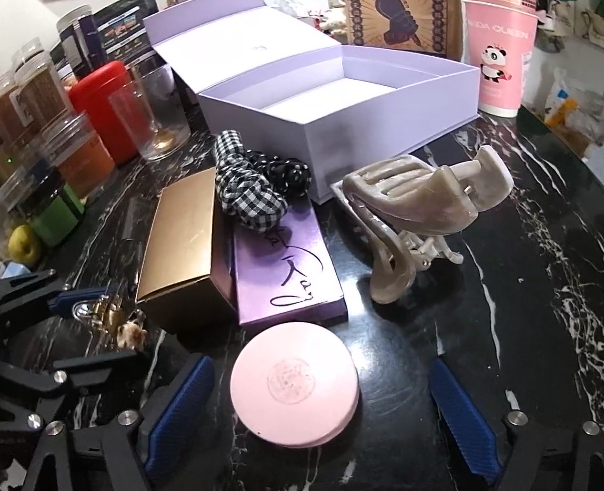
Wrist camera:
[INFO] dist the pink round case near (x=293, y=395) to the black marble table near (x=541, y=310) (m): 0.13
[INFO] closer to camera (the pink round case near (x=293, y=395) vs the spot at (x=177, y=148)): pink round case near (x=293, y=395)
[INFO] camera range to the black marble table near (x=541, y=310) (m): 0.11
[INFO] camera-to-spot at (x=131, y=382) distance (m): 0.13
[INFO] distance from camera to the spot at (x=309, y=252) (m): 0.15
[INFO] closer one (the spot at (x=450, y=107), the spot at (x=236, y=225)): spot at (x=236, y=225)
